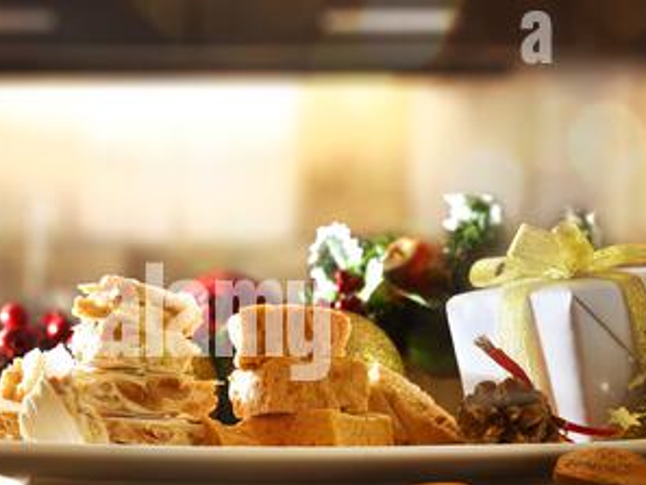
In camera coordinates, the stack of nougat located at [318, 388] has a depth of 70.6 cm.
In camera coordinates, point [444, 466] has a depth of 67.1 cm.
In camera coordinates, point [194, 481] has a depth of 65.2 cm.
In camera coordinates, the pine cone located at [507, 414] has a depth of 72.8 cm.
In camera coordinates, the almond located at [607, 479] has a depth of 65.2 cm.
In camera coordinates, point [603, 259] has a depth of 78.6 cm.
